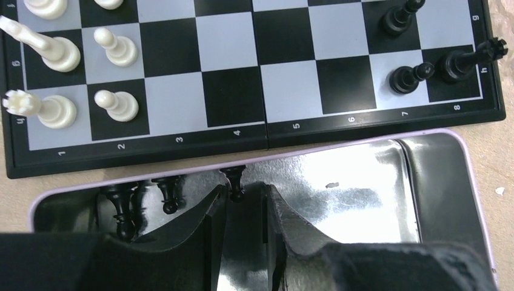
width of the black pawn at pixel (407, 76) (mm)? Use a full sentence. The estimated width of the black pawn at pixel (407, 76) is 12 millimetres.
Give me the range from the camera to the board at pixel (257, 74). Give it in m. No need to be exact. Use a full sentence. The distance between the lens and the board at pixel (257, 74) is 0.15 metres.
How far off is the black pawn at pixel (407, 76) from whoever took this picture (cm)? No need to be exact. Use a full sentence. From the lens, the black pawn at pixel (407, 76) is about 14 centimetres away.
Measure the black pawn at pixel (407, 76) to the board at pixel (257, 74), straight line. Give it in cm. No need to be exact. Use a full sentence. In the real scene, the black pawn at pixel (407, 76) and the board at pixel (257, 74) are separated by 8 centimetres, point to point.
